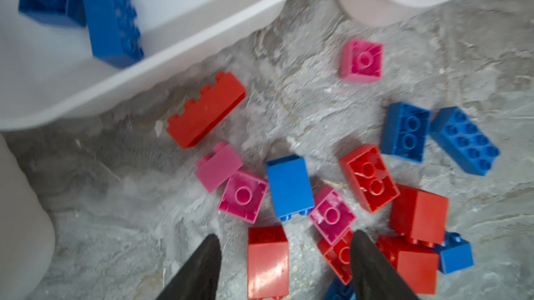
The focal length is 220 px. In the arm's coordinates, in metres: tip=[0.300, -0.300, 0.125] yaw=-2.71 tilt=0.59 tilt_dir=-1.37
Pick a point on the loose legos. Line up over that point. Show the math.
Loose legos: at (289, 184)
Where the gripper would land: (265, 196)
Gap right in the picture ≈ 0.019 m
Gap up in the picture ≈ 0.010 m
Picture right, in the arm's axes = (cos(yaw), sin(yaw)) = (cos(-2.71), sin(-2.71)) = (-0.908, -0.418)
Picture up, in the arm's axes = (-sin(yaw), cos(yaw)) = (0.418, -0.908)
Move = gap right × picture right + gap up × picture up = 0.019 × (-0.908, -0.418) + 0.010 × (0.418, -0.908) = (-0.013, -0.017) m
New position = tip + move = (0.300, -0.300) + (-0.013, -0.017) = (0.287, -0.317) m
Length of the move = √((-0.013)² + (-0.017)²) = 0.021 m
Already lined up (within 0.02 m)? 0.021 ≥ 0.02, so no
